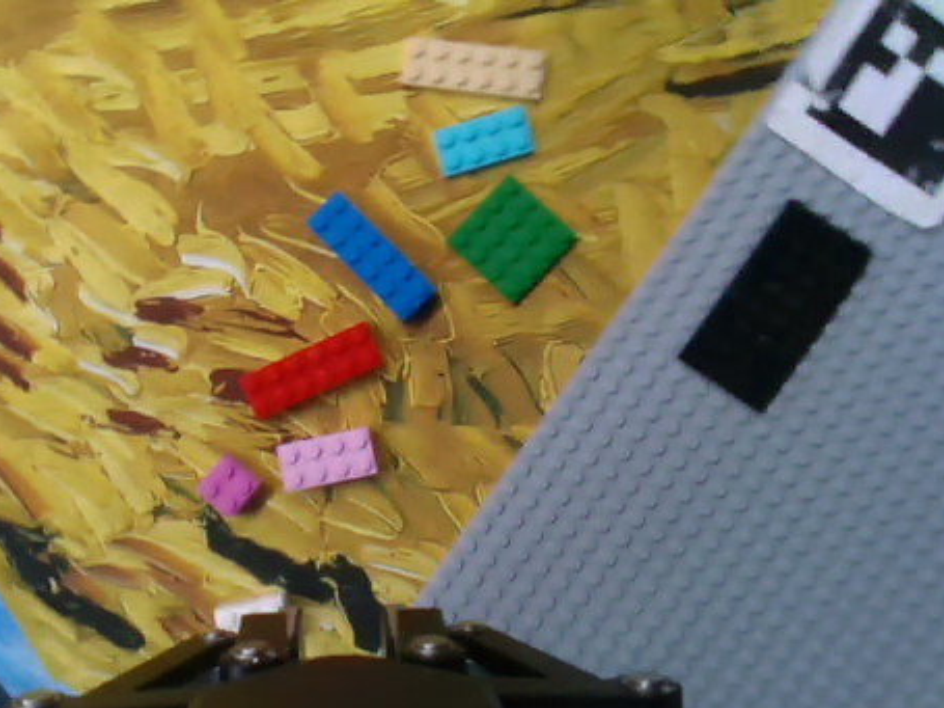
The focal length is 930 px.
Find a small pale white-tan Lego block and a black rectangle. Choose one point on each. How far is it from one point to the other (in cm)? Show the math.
Small pale white-tan Lego block: at (503, 71), depth ≈ 33.0 cm
Black rectangle: at (756, 335), depth ≈ 31.9 cm
Gap in the image plane ≈ 12.5 cm
Depth gap = 33.0 - 31.9 = 1.1 cm
Total distance = √(gap in the image plane² + depth gap²) = √(12.5² + 1.1²) = 12.5 cm
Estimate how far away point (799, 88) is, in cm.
32.3
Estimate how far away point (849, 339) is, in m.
0.32
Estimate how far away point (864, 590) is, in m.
0.31
